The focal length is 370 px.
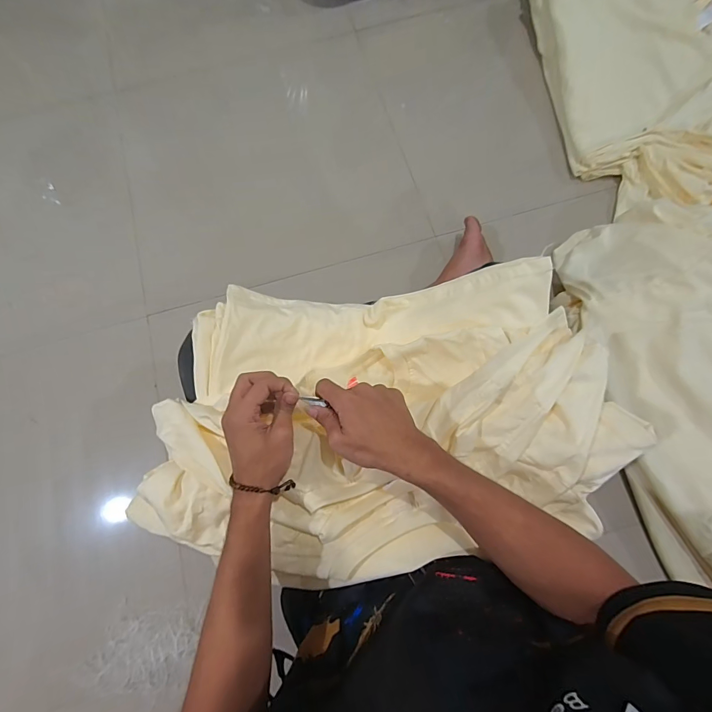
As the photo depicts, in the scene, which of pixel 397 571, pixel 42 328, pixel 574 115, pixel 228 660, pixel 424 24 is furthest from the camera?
pixel 424 24

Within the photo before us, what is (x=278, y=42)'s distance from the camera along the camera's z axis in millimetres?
914

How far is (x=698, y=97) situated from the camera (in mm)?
709

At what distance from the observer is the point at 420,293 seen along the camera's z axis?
1.859 feet

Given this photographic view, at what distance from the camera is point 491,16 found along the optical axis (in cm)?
88.9

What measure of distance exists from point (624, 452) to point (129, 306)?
83.1cm

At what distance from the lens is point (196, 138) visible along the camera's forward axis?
849 mm

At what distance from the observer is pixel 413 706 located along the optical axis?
296 mm

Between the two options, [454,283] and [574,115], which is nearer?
[454,283]

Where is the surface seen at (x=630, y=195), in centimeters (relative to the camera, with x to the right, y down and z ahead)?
(54.9, -32.1, 73.9)

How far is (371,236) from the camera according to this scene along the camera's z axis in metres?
0.768

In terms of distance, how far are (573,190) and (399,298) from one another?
45.3 centimetres

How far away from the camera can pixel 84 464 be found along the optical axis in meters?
0.660

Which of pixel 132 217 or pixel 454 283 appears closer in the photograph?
pixel 454 283

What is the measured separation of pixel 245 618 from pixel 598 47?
3.833ft

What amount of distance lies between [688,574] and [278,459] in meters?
0.648

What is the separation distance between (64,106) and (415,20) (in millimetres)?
828

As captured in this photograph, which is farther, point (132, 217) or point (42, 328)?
point (132, 217)

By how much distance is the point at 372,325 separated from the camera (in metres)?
0.589

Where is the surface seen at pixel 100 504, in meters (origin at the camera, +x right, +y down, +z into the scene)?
(-0.455, 0.263, 0.657)

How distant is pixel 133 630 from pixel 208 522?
33.0 cm

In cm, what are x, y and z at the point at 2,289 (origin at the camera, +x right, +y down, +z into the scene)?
(-68.9, -13.1, 72.1)

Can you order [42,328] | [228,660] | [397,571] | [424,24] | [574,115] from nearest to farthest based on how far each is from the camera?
[228,660] < [397,571] < [42,328] < [574,115] < [424,24]
